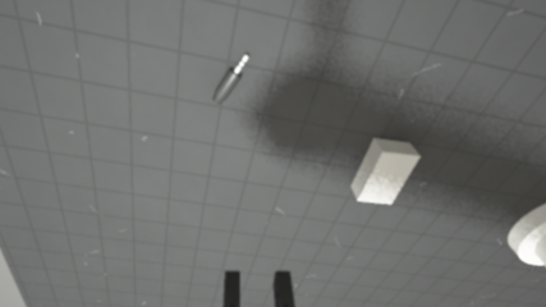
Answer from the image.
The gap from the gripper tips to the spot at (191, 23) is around 17.1 cm.
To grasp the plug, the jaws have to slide left.
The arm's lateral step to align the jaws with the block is 11.2 cm right.
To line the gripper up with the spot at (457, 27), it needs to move 13.9 cm right.
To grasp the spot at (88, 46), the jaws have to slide left.
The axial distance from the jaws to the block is 13.4 cm.
